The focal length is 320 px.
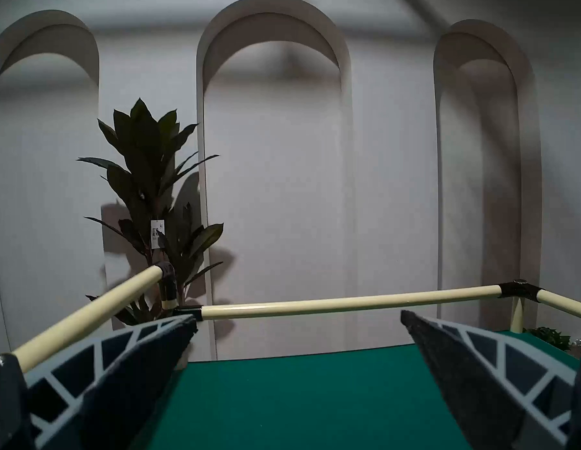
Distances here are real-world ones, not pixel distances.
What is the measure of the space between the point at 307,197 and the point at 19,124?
186.4 cm

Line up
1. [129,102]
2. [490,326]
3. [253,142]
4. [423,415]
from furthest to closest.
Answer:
[490,326], [253,142], [129,102], [423,415]

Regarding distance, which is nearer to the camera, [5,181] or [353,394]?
[353,394]

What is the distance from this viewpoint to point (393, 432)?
40.1 cm

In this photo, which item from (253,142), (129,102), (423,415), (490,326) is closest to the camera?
(423,415)

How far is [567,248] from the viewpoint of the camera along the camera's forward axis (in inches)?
81.37

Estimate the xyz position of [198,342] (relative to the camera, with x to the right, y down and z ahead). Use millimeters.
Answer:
(-512, 648, 1693)

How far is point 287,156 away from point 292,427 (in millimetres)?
1656

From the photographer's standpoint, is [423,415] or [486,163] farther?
[486,163]

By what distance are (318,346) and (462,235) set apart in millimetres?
1296

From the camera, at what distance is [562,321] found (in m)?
2.111

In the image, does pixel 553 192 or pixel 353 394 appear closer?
pixel 353 394

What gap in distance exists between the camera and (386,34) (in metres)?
1.763

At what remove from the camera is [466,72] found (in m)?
2.107

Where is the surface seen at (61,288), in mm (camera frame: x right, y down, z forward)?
(-1418, 384, 1809)

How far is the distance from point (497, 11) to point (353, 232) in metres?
1.910

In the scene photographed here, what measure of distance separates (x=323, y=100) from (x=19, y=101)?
6.309 feet

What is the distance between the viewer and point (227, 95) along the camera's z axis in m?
1.863

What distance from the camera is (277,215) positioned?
193.2cm

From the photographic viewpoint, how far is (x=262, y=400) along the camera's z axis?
491 mm

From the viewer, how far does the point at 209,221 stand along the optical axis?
1888mm

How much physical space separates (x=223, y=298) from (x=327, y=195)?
91.4 centimetres

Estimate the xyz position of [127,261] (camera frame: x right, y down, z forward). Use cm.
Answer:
(-87.1, 19.2, 164.9)
